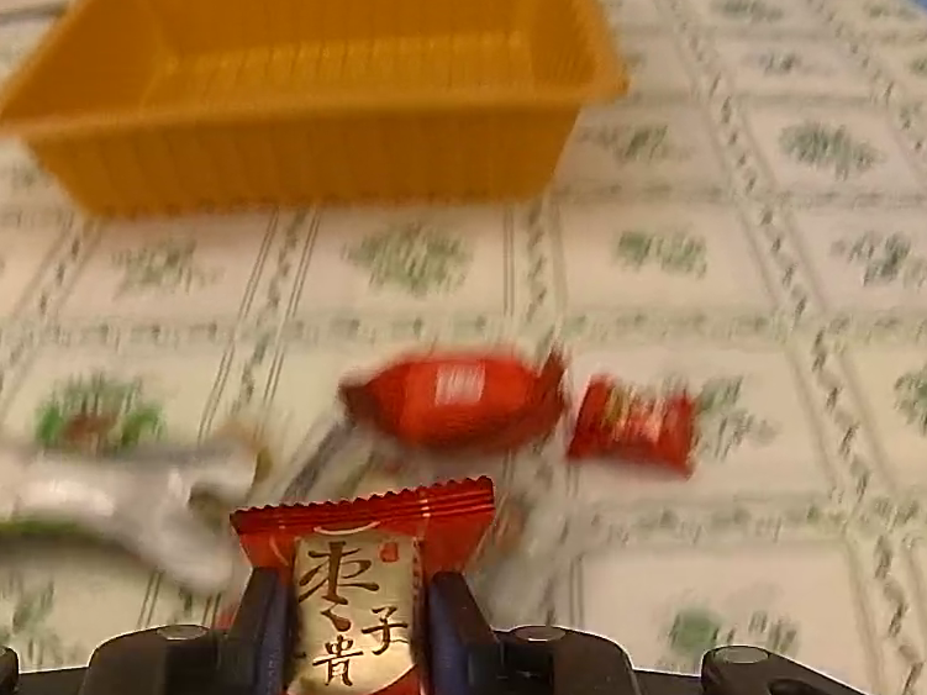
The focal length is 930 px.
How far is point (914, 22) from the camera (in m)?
0.485
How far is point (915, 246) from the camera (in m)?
0.334
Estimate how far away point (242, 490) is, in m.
0.259
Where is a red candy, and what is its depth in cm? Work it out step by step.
Location: (621, 424)
Endpoints: (576, 415), (695, 434)
Size in the image = √((695 − 576)² + (434 − 415)²) = 121 px
Actual size ≈ 3.7 cm
Distance from the camera = focal length × actual size / size in the image = 930 × 3.7 / 121 = 28.4 cm
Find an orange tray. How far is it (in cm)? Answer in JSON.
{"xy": [395, 62], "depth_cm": 49.4}
